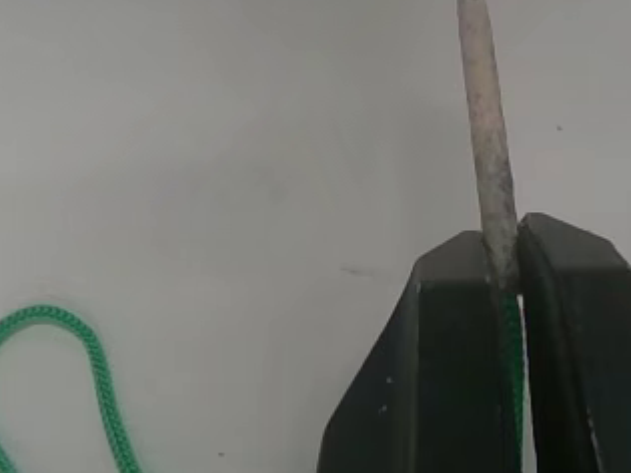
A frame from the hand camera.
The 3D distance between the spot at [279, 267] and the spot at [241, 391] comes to 2.2 cm.
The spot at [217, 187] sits 15.1 cm from the camera.
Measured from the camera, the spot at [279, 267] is 14.3 cm away.
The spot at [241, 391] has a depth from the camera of 13.6 cm.
